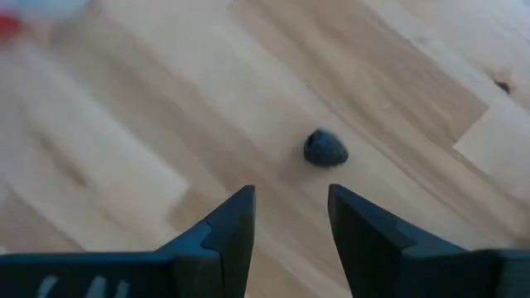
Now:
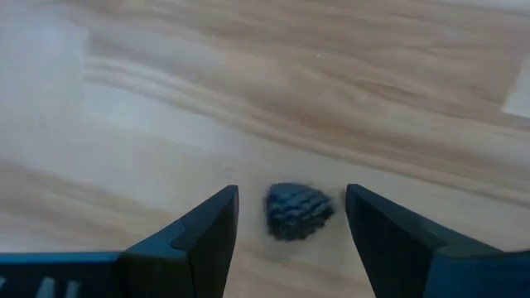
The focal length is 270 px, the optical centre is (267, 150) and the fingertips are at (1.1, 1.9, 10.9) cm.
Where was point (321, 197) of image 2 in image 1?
[341, 147]
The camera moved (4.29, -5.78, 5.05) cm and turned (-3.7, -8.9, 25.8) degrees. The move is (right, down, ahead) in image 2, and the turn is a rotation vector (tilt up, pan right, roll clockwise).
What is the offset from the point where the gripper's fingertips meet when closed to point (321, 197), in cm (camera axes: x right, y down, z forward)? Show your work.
In image 1: (341, 147)
Lens distortion: small
With the camera's turn undone = (341, 147) rotated by (3.7, 8.9, -25.8) degrees = (374, 86)
Shift in y = 86 - 197 = -111 px
Pixels from centre = 86 - 150 = -64 px
Depth = (focal length * move down - pixels from centre * move ahead) / shift = (270 * (-5.78) - (-64) * 5.05) / (-111) = (-1560.6 - (-323.2)) / (-111) = -1237.4 / (-111) = 11.1 cm
Right of the camera = (x - centre x) * depth / focal length = (321 - 267) * 11.1 / 270 = 2.2 cm
Down from the camera = (y - centre y) * depth / focal length = (197 - 150) * 11.1 / 270 = 1.9 cm
Offset = (right, down, depth) - fingertips = (2.2, 1.9, 11.1) - (1.1, 1.9, 10.9) = (1.1, 0.0, 0.2) cm
Is that point where the fingertips would close? yes
